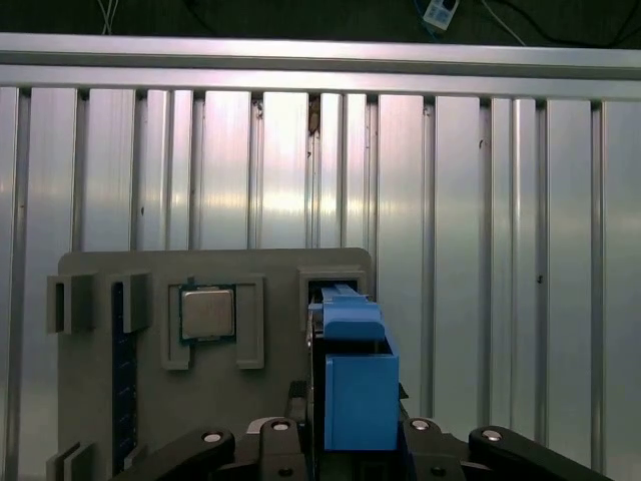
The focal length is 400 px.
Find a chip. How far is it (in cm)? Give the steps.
Position in the image: (208, 312)
Edge pixels: (181, 313), (233, 313)
Apparent span = 233 - 181 = 52 px
Actual span: about 3.2 cm
Depth = focal length * actual span / apparent span = 400 * 3.2 / 52 = 24.6 cm
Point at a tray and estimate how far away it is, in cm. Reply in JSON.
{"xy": [279, 270], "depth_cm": 26.3}
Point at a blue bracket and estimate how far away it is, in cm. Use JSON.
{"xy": [356, 380], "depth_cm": 11.1}
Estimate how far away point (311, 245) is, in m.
0.273
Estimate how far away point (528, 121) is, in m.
0.279
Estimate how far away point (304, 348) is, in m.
0.261
